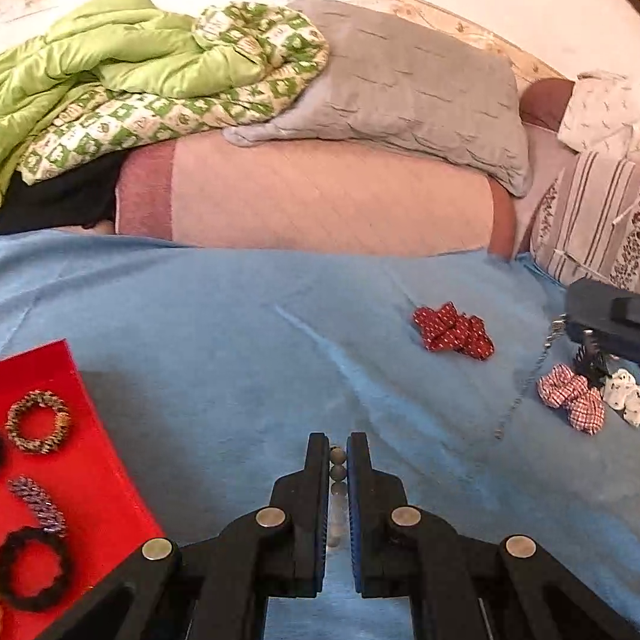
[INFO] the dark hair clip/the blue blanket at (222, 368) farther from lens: dark hair clip
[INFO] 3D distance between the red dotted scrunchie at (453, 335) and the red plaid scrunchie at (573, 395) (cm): 15.4
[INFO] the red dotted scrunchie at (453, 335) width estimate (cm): 9.1
